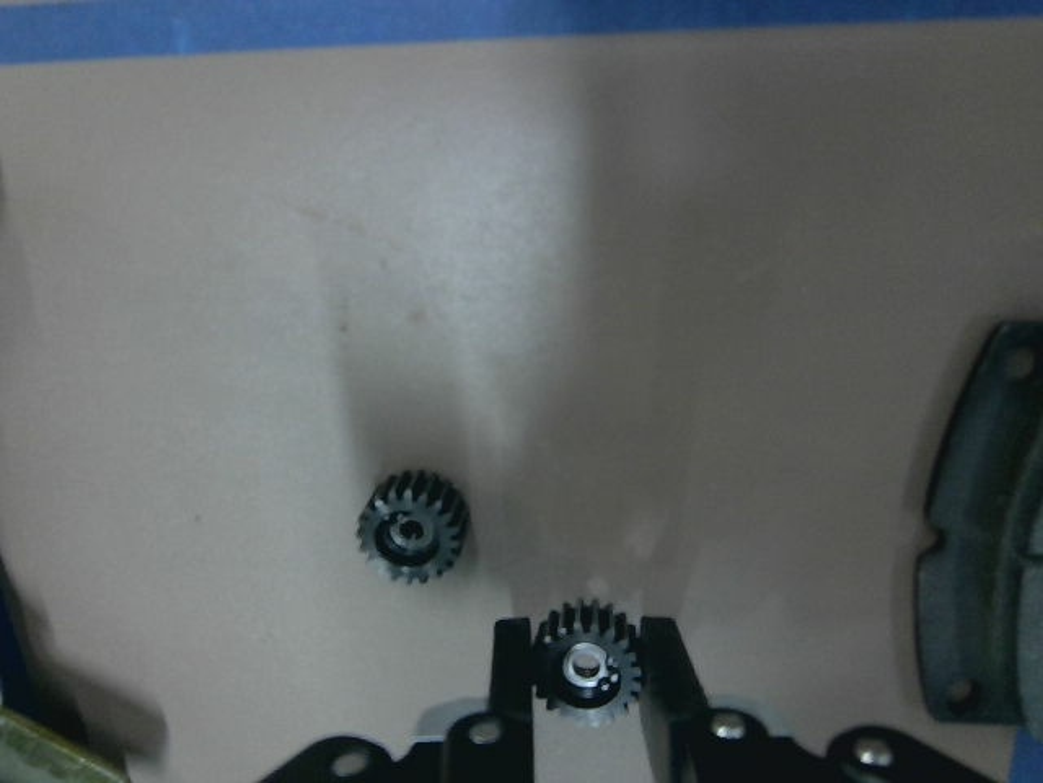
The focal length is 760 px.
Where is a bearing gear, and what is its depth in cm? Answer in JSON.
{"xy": [414, 517], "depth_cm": 16.3}
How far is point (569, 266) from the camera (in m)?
0.15
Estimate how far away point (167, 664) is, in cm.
19.6
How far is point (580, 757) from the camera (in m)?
0.20
